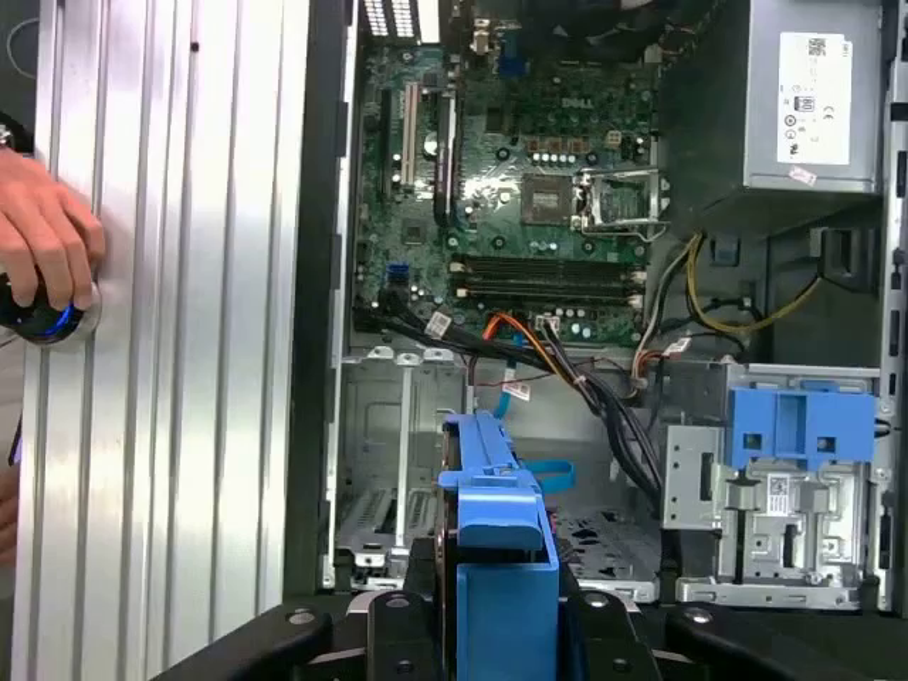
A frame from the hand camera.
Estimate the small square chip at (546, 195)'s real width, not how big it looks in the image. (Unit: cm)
around 4.2 centimetres
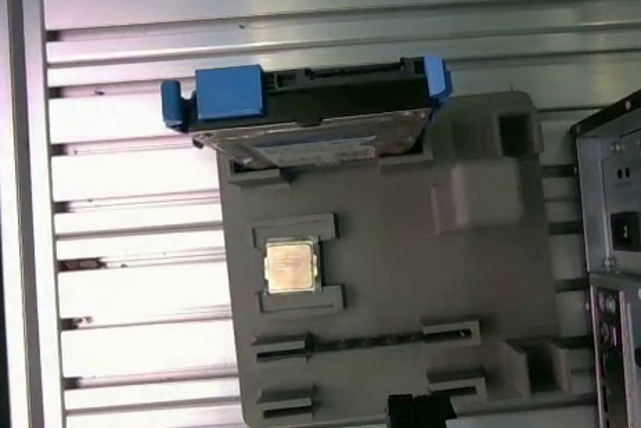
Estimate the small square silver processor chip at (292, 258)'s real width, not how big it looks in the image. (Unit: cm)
around 3.5 centimetres
